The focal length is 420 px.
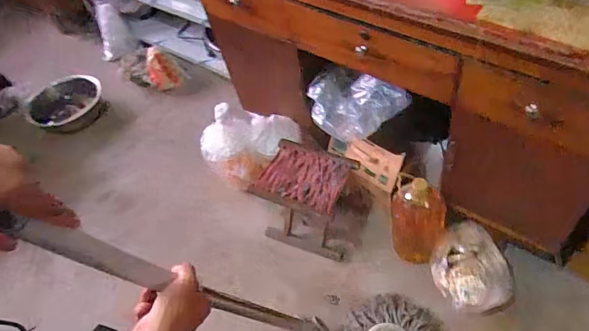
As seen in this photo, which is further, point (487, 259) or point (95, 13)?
point (95, 13)

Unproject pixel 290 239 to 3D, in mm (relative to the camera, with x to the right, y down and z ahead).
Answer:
(-8, 259, 1522)

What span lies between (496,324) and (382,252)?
399 mm

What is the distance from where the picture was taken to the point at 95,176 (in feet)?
6.00

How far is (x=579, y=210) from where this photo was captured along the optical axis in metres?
0.98

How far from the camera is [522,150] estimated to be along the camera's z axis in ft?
3.09

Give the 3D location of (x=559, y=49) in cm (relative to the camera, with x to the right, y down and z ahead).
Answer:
(48.5, -21.2, 70.1)

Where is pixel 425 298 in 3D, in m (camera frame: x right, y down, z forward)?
(0.401, 0.404, 1.258)

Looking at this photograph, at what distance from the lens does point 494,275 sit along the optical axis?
3.937 feet

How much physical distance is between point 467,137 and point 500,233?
35.7 centimetres

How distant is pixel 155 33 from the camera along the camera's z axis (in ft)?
7.20

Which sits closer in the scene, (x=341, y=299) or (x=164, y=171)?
(x=341, y=299)

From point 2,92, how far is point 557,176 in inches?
92.62

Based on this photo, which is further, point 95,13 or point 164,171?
point 95,13

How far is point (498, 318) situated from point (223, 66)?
5.236 ft

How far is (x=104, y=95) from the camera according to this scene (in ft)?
7.05

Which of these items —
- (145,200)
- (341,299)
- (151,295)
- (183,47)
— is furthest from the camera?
(183,47)

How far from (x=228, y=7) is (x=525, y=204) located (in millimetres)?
1024

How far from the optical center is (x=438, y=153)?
136.1cm

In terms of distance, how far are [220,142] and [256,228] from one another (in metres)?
0.34

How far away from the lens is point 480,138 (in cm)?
100.5

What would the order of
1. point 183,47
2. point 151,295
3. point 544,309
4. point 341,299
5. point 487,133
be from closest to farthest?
1. point 151,295
2. point 487,133
3. point 544,309
4. point 341,299
5. point 183,47

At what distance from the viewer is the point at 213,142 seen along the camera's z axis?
1.53m
